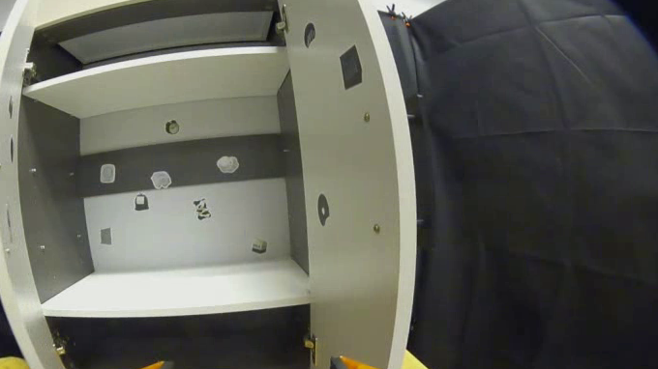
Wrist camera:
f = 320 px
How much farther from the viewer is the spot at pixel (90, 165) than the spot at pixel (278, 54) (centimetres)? 9.1
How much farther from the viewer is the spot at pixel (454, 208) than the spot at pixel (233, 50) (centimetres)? 71.3
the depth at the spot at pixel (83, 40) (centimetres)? 48.3
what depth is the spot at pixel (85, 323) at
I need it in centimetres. 45.4
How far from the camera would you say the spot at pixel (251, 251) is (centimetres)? 71.8
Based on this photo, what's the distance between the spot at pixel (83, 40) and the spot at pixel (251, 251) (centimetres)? 73.5
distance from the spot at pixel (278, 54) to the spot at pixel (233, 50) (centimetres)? 7.8
